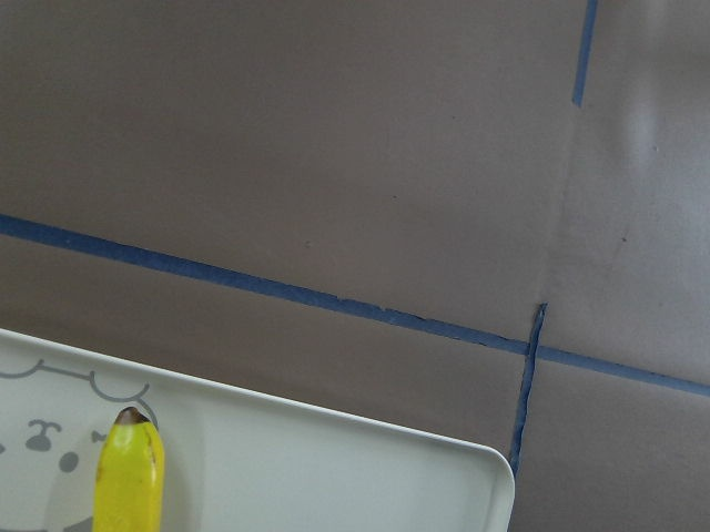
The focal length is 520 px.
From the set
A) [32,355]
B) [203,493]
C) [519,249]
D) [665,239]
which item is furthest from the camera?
[665,239]

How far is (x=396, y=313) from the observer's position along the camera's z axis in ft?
1.170

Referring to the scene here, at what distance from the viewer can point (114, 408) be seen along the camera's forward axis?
0.284 metres

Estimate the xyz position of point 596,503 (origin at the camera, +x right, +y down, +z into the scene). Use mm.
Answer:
(197, 193, 422)

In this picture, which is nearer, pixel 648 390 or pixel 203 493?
pixel 203 493

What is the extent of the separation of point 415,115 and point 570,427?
27.4cm

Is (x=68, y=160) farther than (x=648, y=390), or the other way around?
(x=648, y=390)

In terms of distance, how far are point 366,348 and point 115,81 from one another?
222 mm

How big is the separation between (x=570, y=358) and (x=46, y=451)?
36.7 cm

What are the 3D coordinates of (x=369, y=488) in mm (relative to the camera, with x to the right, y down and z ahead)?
(9, 146, 342)

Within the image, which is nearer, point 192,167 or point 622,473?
point 192,167

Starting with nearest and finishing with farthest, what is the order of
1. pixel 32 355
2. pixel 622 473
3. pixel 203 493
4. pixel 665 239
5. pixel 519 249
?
pixel 32 355 < pixel 203 493 < pixel 519 249 < pixel 622 473 < pixel 665 239

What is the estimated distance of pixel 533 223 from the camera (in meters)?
0.405

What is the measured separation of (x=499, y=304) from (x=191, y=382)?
0.746 feet

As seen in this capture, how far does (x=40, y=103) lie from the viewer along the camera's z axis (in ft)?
0.910

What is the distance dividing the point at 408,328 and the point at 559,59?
25.7cm

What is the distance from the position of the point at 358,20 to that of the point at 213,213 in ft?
0.549

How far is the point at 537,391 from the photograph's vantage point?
402 millimetres

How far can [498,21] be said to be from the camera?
1.308 feet

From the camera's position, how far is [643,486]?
0.444 metres

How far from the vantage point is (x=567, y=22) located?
42.6cm

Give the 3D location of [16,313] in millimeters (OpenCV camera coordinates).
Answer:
(-178, 23, 270)

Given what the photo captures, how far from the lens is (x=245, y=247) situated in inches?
12.50
